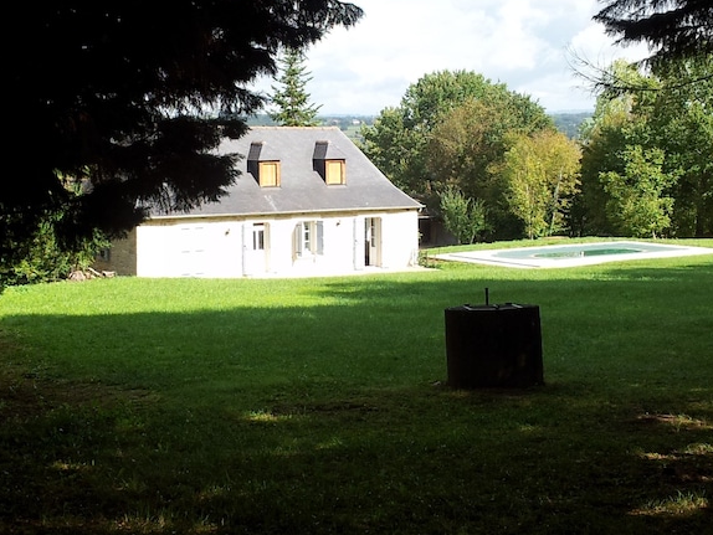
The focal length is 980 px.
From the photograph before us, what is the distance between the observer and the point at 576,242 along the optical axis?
39.9 meters

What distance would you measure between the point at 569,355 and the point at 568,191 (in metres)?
48.7

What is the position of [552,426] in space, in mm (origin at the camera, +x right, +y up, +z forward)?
(1613, -1311, 8339)

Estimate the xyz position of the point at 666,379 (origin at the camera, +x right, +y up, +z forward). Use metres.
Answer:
(3.25, -1.17, 10.64)

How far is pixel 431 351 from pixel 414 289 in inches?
364

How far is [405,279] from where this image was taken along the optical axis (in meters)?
25.0

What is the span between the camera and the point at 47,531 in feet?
18.6

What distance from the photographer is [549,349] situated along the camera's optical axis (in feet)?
42.3

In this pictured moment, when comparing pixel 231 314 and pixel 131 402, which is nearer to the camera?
pixel 131 402

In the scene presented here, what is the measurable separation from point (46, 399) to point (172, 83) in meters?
4.84

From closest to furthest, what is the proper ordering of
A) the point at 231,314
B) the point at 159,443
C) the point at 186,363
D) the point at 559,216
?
the point at 159,443, the point at 186,363, the point at 231,314, the point at 559,216

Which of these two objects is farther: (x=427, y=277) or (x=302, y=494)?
(x=427, y=277)

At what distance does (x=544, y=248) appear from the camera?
1451 inches

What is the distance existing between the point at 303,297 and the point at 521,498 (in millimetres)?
14470

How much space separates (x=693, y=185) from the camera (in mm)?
56188

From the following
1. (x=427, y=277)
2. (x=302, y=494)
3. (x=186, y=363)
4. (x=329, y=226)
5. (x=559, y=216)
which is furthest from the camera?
(x=559, y=216)

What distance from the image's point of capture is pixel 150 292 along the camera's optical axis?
21.7 m

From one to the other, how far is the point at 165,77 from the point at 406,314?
37.0ft

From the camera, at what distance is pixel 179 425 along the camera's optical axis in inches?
334

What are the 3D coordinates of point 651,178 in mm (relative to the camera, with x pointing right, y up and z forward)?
(16040, 4913, 54346)

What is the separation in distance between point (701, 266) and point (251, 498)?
22394 millimetres

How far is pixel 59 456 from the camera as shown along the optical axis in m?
7.44

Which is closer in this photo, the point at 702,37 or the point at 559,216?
the point at 702,37
